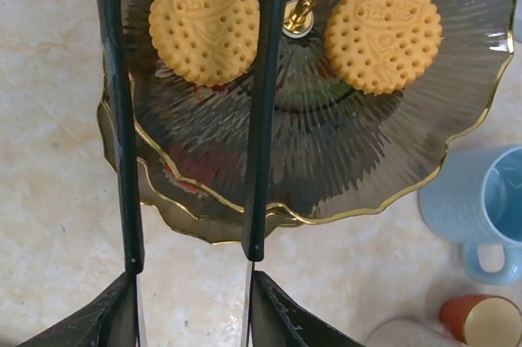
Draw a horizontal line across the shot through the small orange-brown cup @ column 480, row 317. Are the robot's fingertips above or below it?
The robot's fingertips appear above the small orange-brown cup @ column 480, row 317 in the shot.

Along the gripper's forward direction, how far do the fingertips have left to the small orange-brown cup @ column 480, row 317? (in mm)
Approx. 103 millimetres.

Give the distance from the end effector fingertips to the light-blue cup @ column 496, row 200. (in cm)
About 42.7 centimetres straight-line.

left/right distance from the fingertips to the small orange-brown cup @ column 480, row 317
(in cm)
For the small orange-brown cup @ column 480, row 317: 27.3 centimetres right.

